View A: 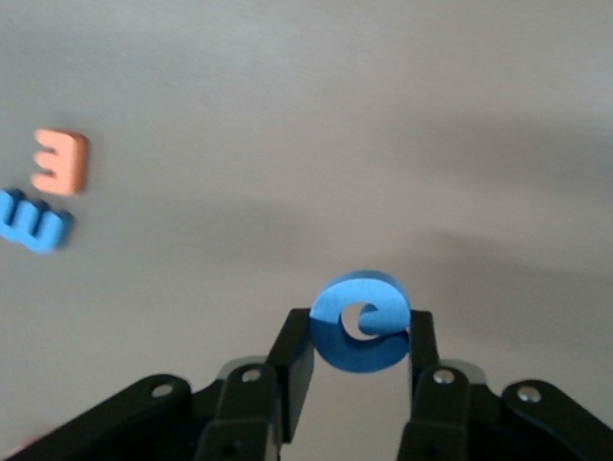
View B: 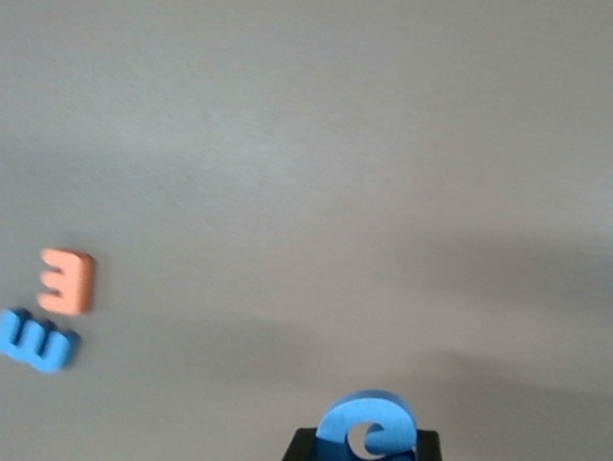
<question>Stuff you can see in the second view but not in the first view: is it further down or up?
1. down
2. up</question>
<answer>2</answer>
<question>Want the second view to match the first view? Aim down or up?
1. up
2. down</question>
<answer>2</answer>
